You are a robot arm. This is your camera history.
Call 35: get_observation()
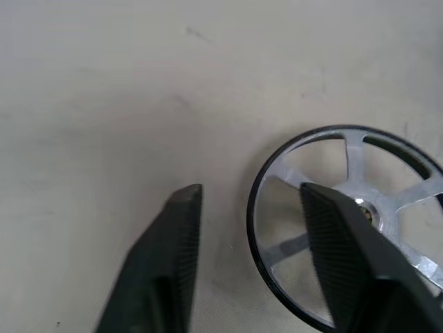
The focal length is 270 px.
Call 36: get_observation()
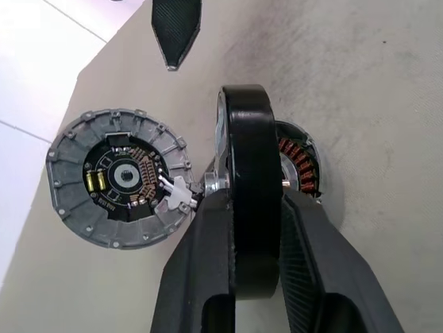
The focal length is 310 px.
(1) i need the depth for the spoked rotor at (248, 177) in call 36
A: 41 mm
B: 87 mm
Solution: B
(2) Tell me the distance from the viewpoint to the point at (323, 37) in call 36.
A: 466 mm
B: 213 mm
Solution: B
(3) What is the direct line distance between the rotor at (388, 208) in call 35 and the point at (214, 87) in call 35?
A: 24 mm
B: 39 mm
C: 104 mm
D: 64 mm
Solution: C
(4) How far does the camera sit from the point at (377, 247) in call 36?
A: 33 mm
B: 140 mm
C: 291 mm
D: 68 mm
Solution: B
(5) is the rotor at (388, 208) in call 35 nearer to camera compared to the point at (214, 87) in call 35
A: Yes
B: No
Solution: A
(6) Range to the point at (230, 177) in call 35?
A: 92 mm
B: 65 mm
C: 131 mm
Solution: C
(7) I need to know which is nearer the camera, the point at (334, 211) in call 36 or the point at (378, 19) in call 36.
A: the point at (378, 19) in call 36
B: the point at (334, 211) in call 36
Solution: B
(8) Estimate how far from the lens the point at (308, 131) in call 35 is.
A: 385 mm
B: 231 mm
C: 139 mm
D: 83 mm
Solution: C
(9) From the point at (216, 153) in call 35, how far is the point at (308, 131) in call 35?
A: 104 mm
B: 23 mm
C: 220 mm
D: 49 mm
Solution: D
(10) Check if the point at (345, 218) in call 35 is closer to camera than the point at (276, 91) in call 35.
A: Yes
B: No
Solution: A
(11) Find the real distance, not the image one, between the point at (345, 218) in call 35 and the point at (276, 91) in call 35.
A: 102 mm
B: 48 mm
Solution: A
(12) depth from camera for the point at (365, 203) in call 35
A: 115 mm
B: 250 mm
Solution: A
